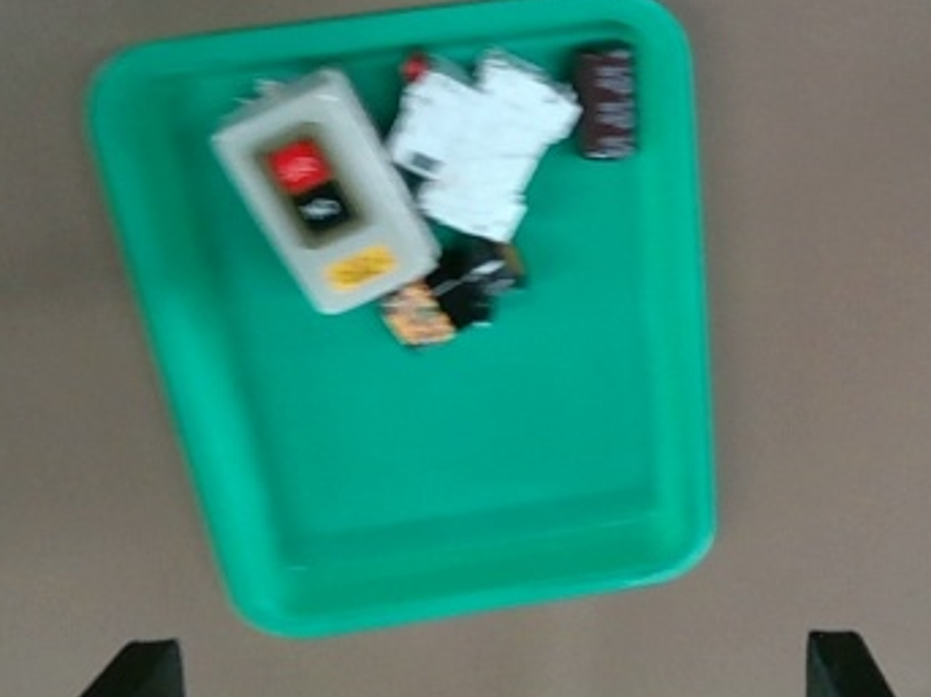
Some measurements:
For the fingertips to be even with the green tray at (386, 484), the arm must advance 404mm.
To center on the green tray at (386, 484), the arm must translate left.
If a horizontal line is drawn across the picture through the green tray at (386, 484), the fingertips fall below it.
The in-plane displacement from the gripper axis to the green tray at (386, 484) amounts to 89mm left and 97mm down.
